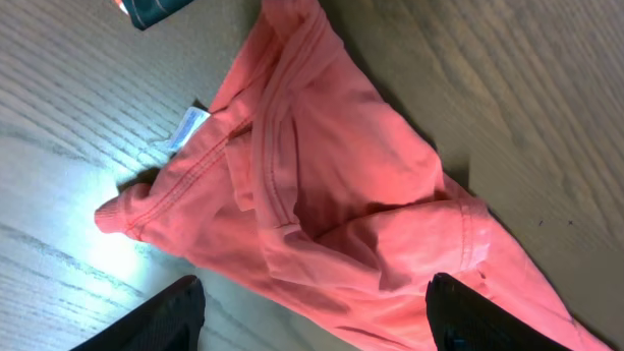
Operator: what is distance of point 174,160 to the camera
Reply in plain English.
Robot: That's 0.212m.
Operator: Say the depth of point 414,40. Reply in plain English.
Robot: 0.230m from the camera.
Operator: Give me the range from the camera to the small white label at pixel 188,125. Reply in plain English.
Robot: 0.211m.
